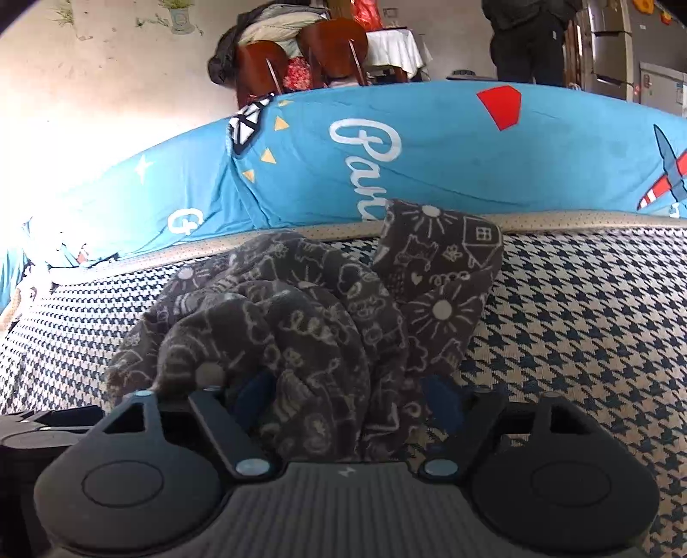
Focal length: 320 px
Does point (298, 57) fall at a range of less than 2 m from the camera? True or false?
True.
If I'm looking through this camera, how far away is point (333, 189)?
0.37 m.
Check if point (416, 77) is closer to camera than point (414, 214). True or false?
False.
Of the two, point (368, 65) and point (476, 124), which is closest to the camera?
Point (476, 124).
